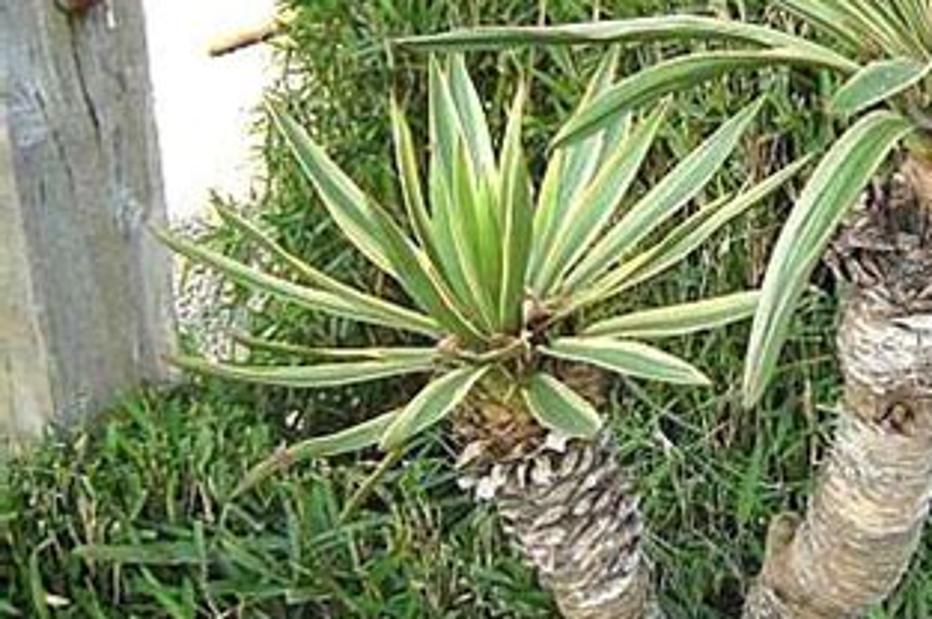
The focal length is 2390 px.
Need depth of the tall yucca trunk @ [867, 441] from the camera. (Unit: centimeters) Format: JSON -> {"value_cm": 198.9}
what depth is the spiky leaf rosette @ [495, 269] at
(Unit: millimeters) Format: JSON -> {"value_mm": 2017}
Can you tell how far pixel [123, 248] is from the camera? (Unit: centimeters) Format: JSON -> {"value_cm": 260.8}
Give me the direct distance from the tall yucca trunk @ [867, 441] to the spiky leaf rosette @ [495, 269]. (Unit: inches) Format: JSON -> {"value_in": 13.6}
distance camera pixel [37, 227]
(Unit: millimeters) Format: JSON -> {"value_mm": 2506}
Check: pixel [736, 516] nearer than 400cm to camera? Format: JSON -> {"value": true}
